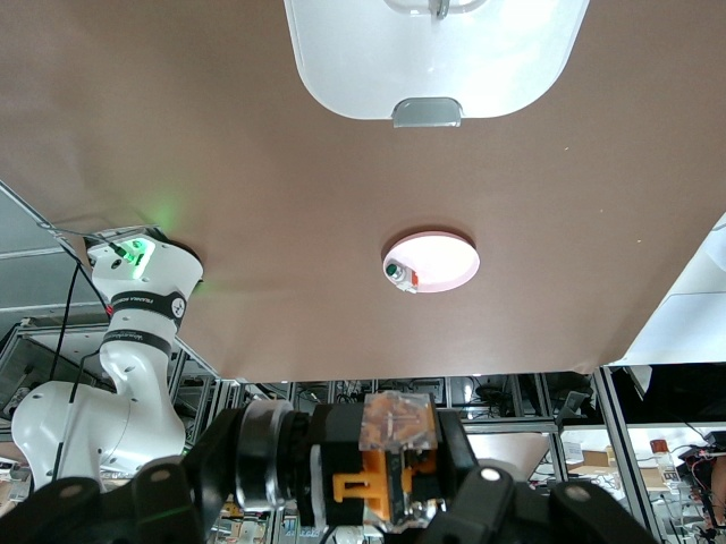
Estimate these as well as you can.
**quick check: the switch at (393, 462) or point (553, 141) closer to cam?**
the switch at (393, 462)

